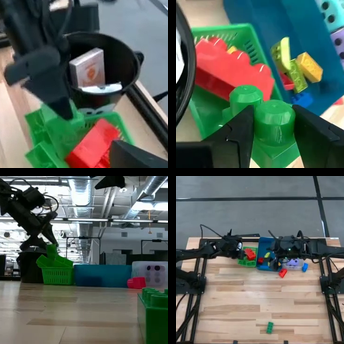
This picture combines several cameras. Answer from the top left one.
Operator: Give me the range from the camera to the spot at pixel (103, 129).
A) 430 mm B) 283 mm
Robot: A)
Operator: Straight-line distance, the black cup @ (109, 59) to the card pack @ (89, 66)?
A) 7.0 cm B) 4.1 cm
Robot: B)
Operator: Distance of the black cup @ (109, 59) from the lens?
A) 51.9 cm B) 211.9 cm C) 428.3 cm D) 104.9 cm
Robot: A)
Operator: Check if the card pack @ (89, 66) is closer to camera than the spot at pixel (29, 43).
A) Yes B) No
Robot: B)
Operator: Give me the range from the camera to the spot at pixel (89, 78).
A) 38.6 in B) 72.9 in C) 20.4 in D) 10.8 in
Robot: C)
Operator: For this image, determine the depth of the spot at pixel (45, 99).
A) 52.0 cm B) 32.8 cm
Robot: B)
